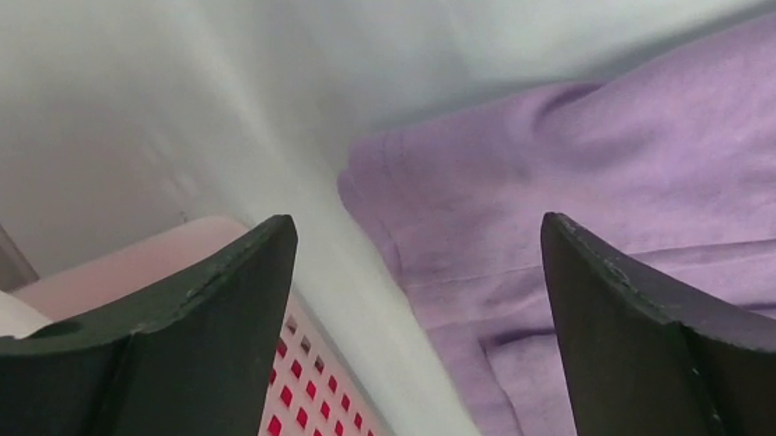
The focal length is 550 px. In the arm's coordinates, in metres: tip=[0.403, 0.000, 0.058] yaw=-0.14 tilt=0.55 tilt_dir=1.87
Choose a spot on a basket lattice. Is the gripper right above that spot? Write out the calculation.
Basket lattice: pixel (328, 417)
Spot straight below the gripper: (449, 168)
Error right in the image ≈ -0.038 m
Error up in the image ≈ -0.090 m
Image right, in the arm's axes = (cos(yaw), sin(yaw)) = (cos(-0.14), sin(-0.14)) = (0.990, -0.140)
Image up, in the arm's axes = (-sin(yaw), cos(yaw)) = (0.140, 0.990)
Move = error right × image right + error up × image up = -0.038 × (0.990, -0.140) + (-0.090) × (0.140, 0.990) = (-0.050, -0.084) m
Target = tip + move = (0.403, 0.000) + (-0.050, -0.084) = (0.353, -0.084) m
Length of the move = √((-0.050)² + (-0.084)²) = 0.098 m
Lined up (within 0.02 m)? 0.098 ≥ 0.02, so no
